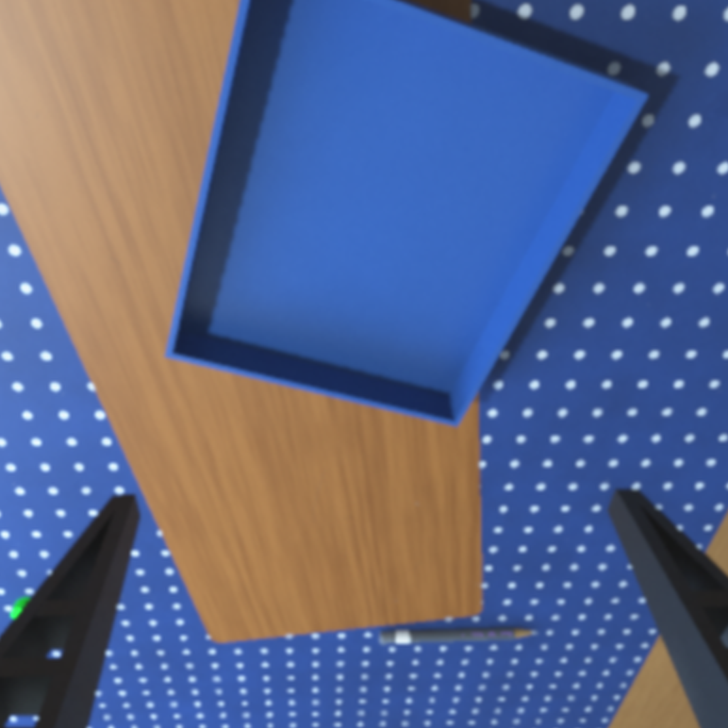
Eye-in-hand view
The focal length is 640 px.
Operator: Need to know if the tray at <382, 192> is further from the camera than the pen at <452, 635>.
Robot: nope
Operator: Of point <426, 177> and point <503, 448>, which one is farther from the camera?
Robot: point <503, 448>
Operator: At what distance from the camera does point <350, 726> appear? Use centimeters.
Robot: 63.5 cm
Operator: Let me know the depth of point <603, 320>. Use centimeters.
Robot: 37.1 cm
